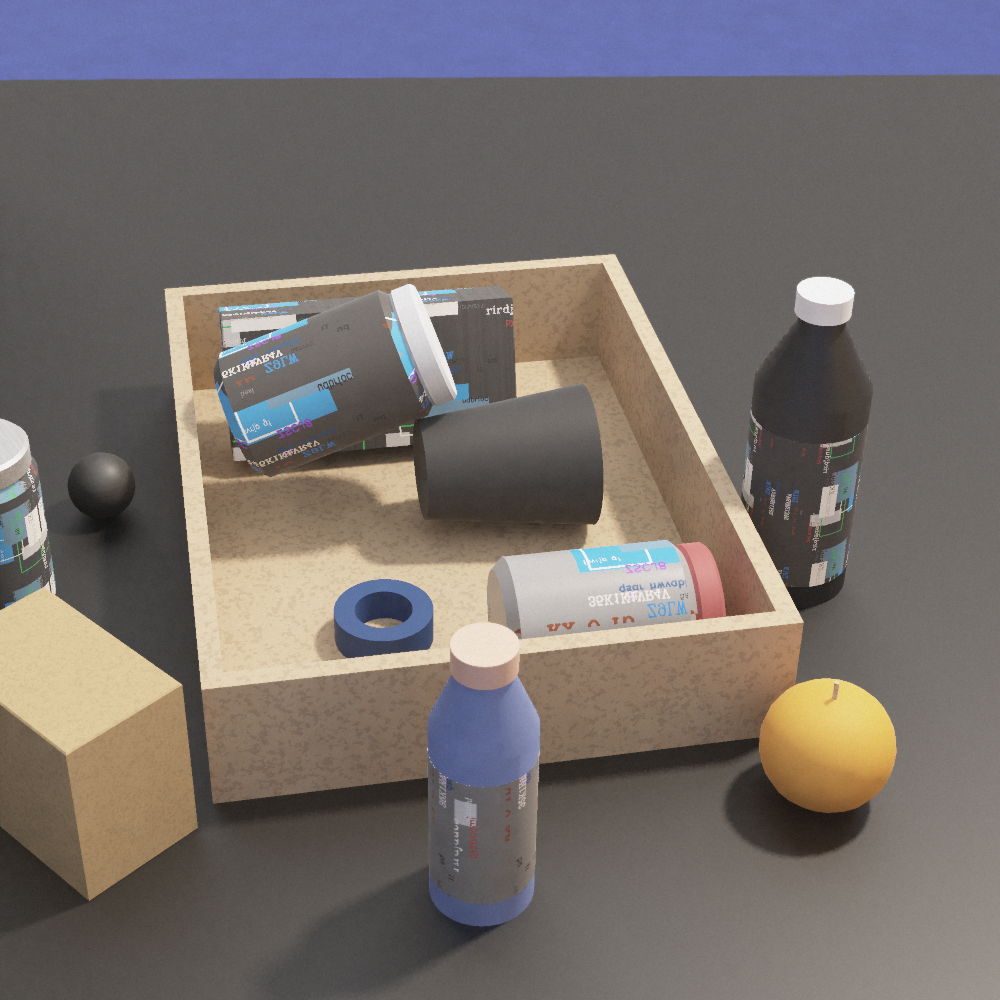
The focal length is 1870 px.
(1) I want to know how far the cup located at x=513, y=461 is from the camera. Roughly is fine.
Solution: About 1069 millimeters from the camera.
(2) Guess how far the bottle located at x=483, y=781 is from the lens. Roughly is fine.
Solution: It's 816 millimeters away.
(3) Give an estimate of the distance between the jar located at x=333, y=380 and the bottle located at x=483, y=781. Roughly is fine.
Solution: Best guess: 313 millimeters.
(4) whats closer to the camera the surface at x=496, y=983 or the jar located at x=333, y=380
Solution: The surface at x=496, y=983, by the look of it.
